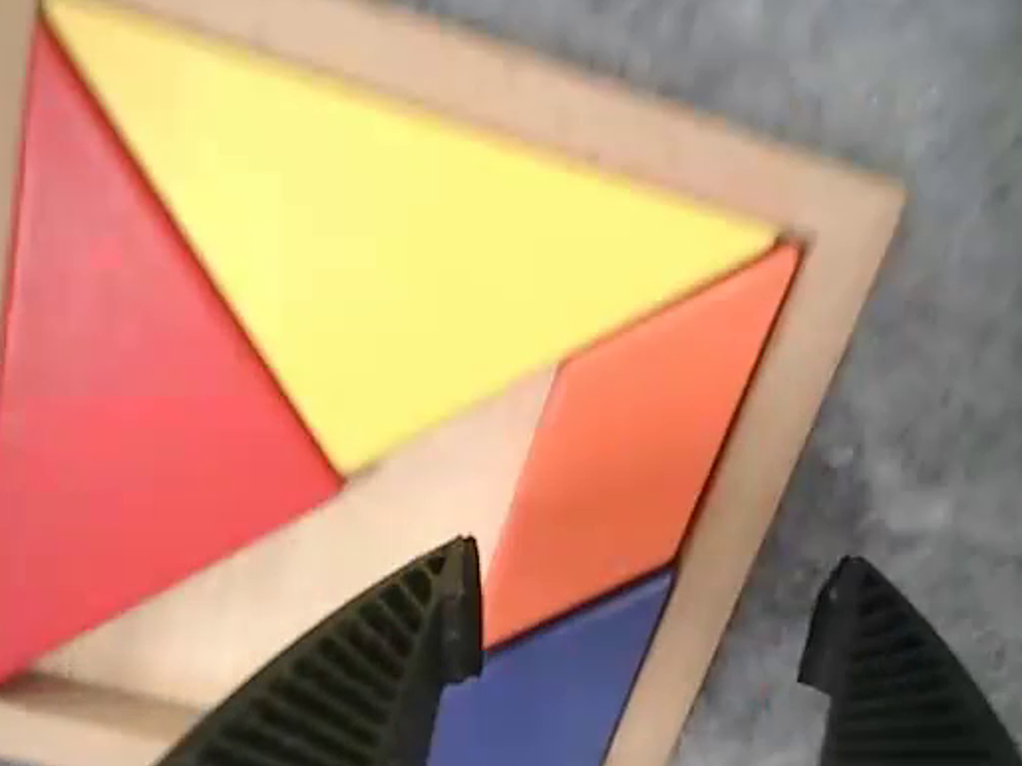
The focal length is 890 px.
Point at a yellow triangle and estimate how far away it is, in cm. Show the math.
Position in the image: (396, 287)
Endpoints: (307, 422), (413, 107)
Span in the image = √((413 − 307)² + (422 − 107)²) = 332 px
Actual span ≈ 4.6 cm
Distance from the camera = focal length × actual span / span in the image = 890 × 4.6 / 332 = 12.3 cm
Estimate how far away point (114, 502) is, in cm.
13.3
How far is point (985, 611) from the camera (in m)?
0.152
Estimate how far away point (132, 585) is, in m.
0.138
